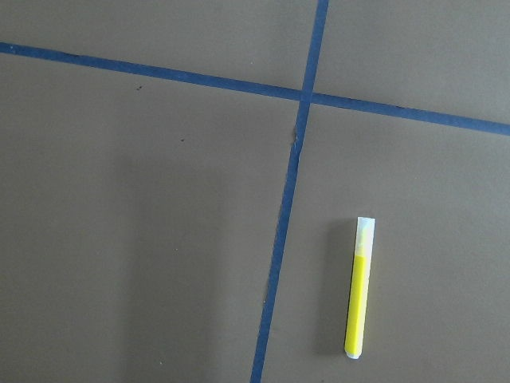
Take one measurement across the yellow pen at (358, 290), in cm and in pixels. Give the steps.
True size ≈ 13.3 cm
Opposite edges: (352, 357), (366, 218)
Apparent size = sqrt((366 - 352)^2 + (357 - 218)^2) = 140 px
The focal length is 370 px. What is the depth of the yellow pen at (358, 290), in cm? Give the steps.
Distance from the camera = focal length * true size / apparent size = 370 * 13.3 / 140 = 35.1 cm
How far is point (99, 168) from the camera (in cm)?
36.0
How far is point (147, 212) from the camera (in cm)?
36.0
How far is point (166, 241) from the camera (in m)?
0.360
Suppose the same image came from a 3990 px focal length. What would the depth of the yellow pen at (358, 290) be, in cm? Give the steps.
Distance from the camera = focal length * true size / apparent size = 3990 * 13.3 / 140 = 379.1 cm
